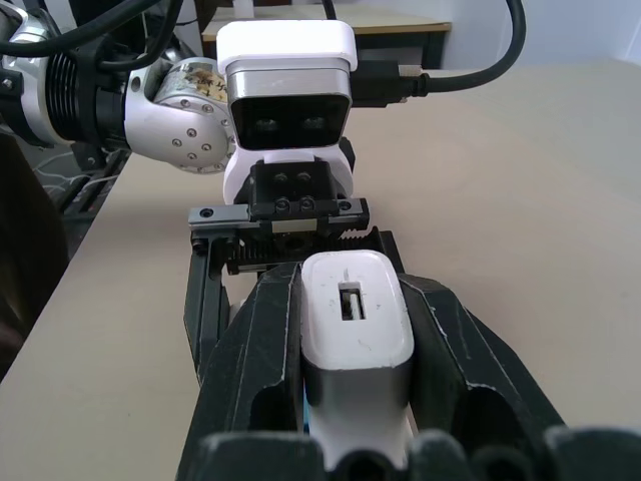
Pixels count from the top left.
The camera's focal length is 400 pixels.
Prompt: Find the distance between the surface at (65, 296) and the camera. Measure in centimetres.
Response: 24.2 centimeters

Prompt: Could you work out the distance between the surface at (240, 25) and the surface at (324, 265)? Measure in centimetres.
Response: 8.8 centimeters

Prompt: Distance from camera to the surface at (279, 105) minus distance to the surface at (307, 332): what is it? Measure in centimetres.
Response: 5.7 centimeters

Prompt: Compare the surface at (228, 380) with the surface at (240, 25): which one is closer to the camera?
Response: The surface at (228, 380)

Prompt: The surface at (324, 265) is how far from the camera? Measure in centimetres.
Response: 9.3 centimeters

Prompt: Depth estimate for the surface at (196, 316), please. Measure in centimetres.
Response: 14.2 centimeters

